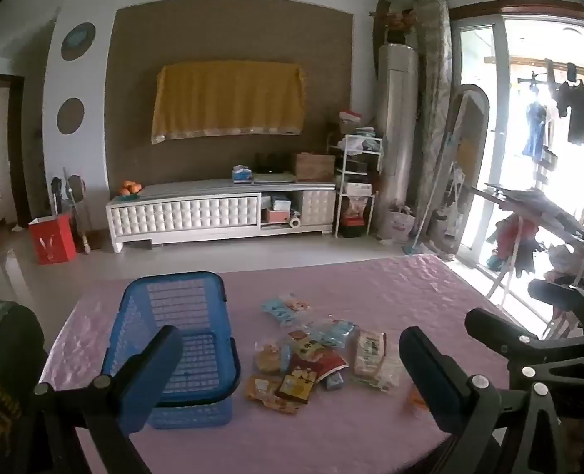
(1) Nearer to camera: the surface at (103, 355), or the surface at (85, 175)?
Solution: Looks like the surface at (103, 355).
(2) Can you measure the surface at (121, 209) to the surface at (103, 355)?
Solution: 140 cm or so.
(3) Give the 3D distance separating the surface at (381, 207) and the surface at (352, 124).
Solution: Somewhere around 70 cm.
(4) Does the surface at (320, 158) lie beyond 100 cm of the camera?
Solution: Yes
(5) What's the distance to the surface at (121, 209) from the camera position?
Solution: Approximately 142 cm.
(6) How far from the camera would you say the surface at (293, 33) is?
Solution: That's 156 cm.
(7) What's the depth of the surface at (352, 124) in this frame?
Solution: Estimated at 183 cm.
